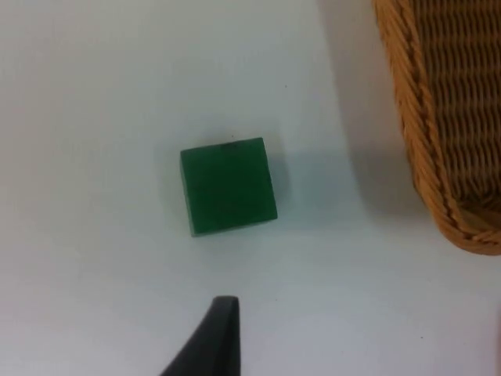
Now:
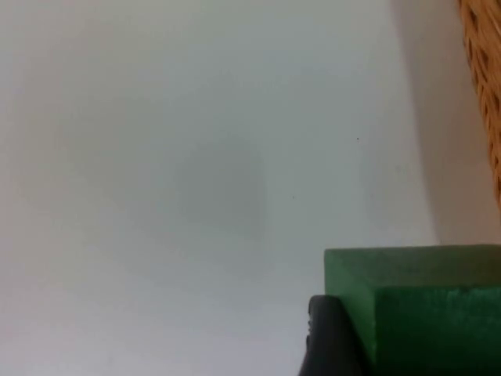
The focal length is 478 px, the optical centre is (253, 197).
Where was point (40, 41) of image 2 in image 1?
[7, 4]
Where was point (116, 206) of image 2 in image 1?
[78, 143]
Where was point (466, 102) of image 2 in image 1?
[376, 52]
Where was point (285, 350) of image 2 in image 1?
[229, 260]
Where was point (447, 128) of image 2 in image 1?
[361, 74]
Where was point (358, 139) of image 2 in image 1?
[286, 84]
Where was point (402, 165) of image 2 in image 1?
[324, 106]
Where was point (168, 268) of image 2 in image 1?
[126, 194]
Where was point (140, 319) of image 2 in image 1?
[103, 238]
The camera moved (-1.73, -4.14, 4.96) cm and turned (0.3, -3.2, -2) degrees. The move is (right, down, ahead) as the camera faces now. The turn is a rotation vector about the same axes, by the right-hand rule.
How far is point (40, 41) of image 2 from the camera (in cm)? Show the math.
In image 1: (7, 4)
Lens distortion: small
Corrected for the turn = (7, 4) rotated by (-0.3, 3.2, 2) degrees = (47, 4)
Disparity in y = 4 − 41 = -37 px
Pixels from centre = 4 − 197 = -193 px
Depth = (focal length × move down − pixels from centre × move ahead) / disparity = (478 × (-4.14) − (-193) × 4.96) / (-37) = (-1978.92 − (-957.28)) / (-37) = -1021.64 / (-37) = 27.6 cm
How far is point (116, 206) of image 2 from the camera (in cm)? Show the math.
In image 1: (78, 143)
Lens distortion: small
Corrected for the turn = (78, 143) rotated by (-0.3, 3.2, 2) degrees = (110, 141)
Disparity in y = 141 − 206 = -65 px
Pixels from centre = 141 − 197 = -56 px
Depth = (focal length × move down − pixels from centre × move ahead) / disparity = (478 × (-4.14) − (-56) × 4.96) / (-65) = (-1978.92 − (-277.76)) / (-65) = -1701.16 / (-65) = 26.2 cm
